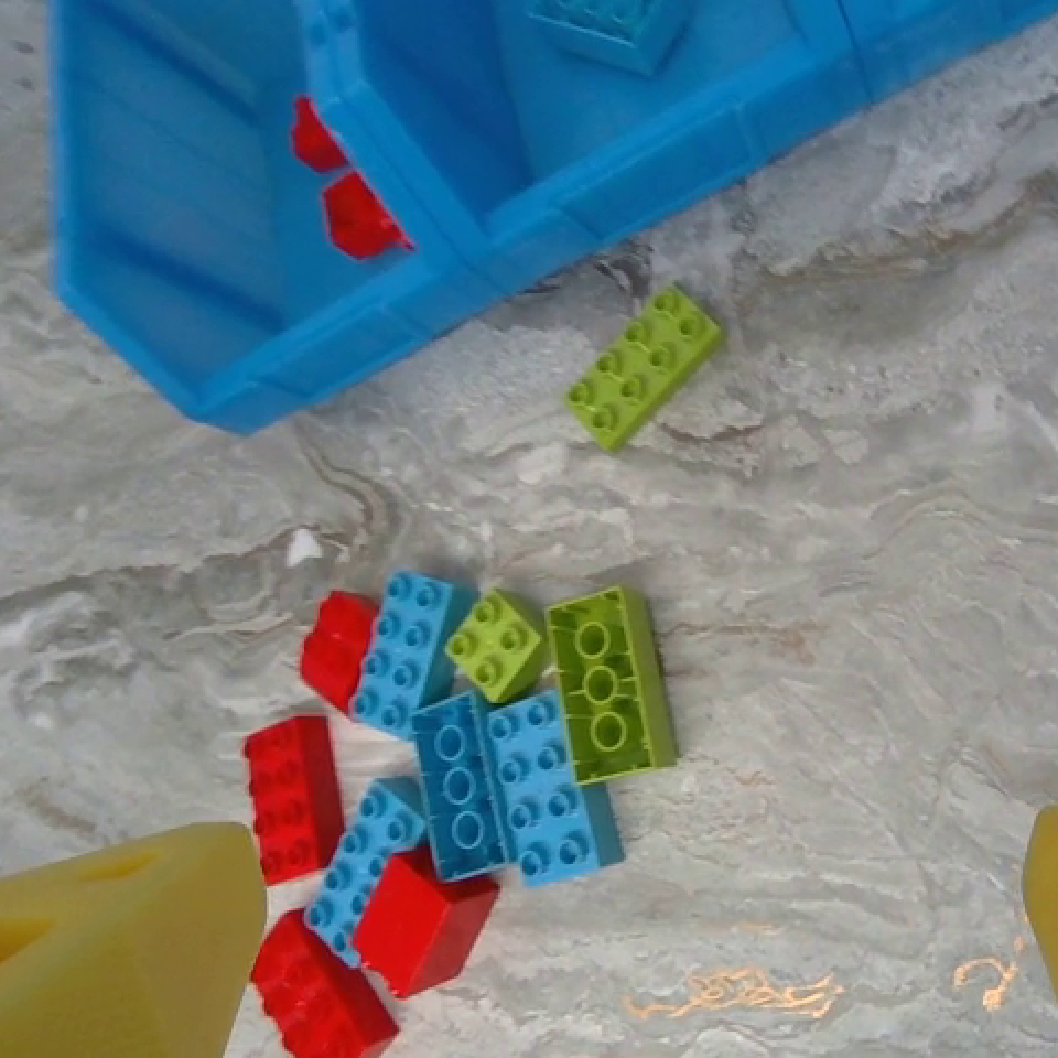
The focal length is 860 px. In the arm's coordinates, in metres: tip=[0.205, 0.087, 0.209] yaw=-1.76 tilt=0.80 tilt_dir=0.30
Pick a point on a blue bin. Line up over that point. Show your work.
Blue bin: pixel (514, 153)
Going straight down, the gripper lands at: (927, 778)
Error right in the image ~ -0.144 m
Error up in the image ~ 0.264 m
Image right, in the arm's axes = (cos(yaw), sin(yaw)) = (cos(-1.76), sin(-1.76)) = (-0.188, -0.982)
Image up, in the arm's axes = (-sin(yaw), cos(yaw)) = (0.982, -0.188)
Move = error right * image right + error up * image up = -0.144 * (-0.188, -0.982) + 0.264 * (0.982, -0.188) = (0.286, 0.092) m
Target = tip + move = (0.205, 0.087) + (0.286, 0.092) = (0.491, 0.179) m
Distance to move = sqrt(0.286**2 + 0.092**2) = 0.300 m
Already lined up (within 0.02 m)? 0.300 >= 0.02, so no
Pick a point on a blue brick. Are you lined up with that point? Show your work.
Blue brick: pixel (406, 673)
Going straight down, the gripper lands at: (927, 778)
Error right in the image ~ -0.187 m
Error up in the image ~ 0.042 m
Image right, in the arm's axes = (cos(yaw), sin(yaw)) = (cos(-1.76), sin(-1.76)) = (-0.188, -0.982)
Image up, in the arm's axes = (-sin(yaw), cos(yaw)) = (0.982, -0.188)
Move = error right * image right + error up * image up = -0.187 * (-0.188, -0.982) + 0.042 * (0.982, -0.188) = (0.076, 0.176) m
Target = tip + move = (0.205, 0.087) + (0.076, 0.176) = (0.281, 0.263) m
Distance to move = sqrt(0.076**2 + 0.176**2) = 0.192 m
Lined up (within 0.02 m)? 0.192 >= 0.02, so no
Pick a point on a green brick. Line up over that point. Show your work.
Green brick: pixel (671, 340)
Going straight down, the gripper lands at: (927, 778)
Error right in the image ~ -0.077 m
Error up in the image ~ 0.161 m
Image right, in the arm's axes = (cos(yaw), sin(yaw)) = (cos(-1.76), sin(-1.76)) = (-0.188, -0.982)
Image up, in the arm's axes = (-sin(yaw), cos(yaw)) = (0.982, -0.188)
Move = error right * image right + error up * image up = -0.077 * (-0.188, -0.982) + 0.161 * (0.982, -0.188) = (0.173, 0.045) m
Target = tip + move = (0.205, 0.087) + (0.173, 0.045) = (0.378, 0.132) m
Distance to move = sqrt(0.173**2 + 0.045**2) = 0.179 m
Already lined up (within 0.02 m)? 0.179 >= 0.02, so no
